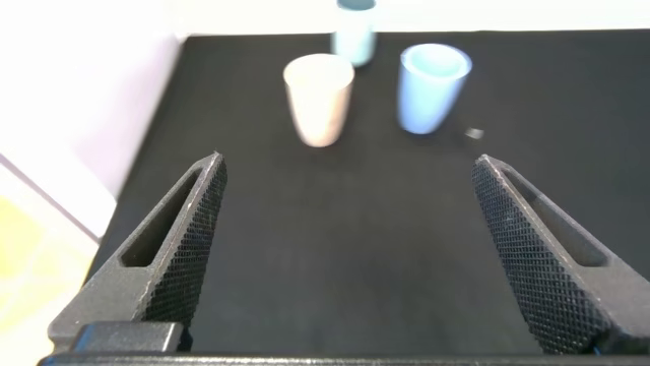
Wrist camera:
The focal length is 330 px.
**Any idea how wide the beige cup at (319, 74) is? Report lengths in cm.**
7.5 cm

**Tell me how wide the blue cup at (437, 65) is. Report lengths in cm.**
7.6 cm

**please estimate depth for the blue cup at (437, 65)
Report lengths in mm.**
440 mm

